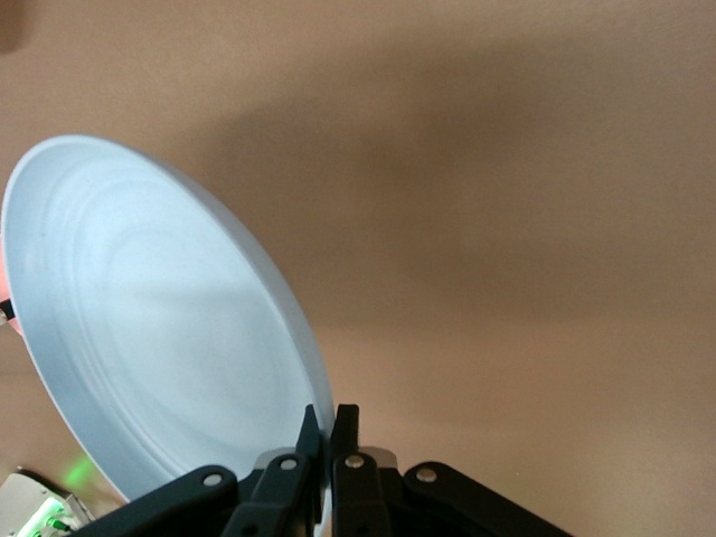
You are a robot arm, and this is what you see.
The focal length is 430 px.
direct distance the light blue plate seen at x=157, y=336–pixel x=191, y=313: 0.031 m
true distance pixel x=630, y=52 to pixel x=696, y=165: 0.085 m
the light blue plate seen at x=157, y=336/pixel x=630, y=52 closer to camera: The light blue plate seen at x=157, y=336
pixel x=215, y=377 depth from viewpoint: 0.215 m
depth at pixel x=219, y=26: 0.329 m
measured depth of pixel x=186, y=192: 0.142 m
